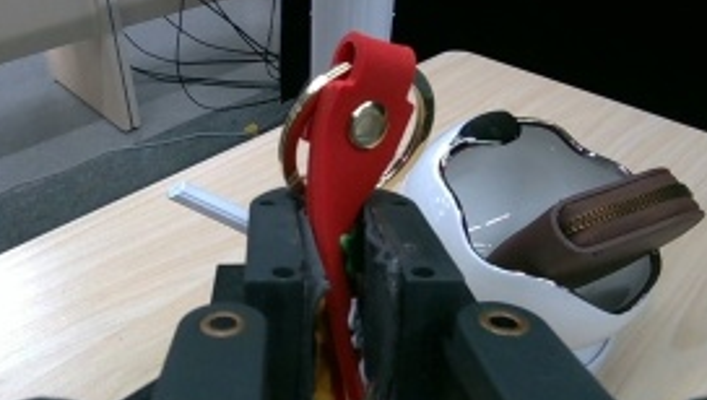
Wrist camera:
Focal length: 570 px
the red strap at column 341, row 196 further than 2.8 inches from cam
Yes
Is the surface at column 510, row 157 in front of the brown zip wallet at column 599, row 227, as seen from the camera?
No
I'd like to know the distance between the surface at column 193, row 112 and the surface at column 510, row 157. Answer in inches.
64.7 inches
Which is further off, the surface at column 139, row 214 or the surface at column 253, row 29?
The surface at column 253, row 29
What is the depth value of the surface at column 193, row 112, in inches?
72.3 inches
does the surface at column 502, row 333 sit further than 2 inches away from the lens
Yes
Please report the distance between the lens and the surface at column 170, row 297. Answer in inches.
13.7 inches
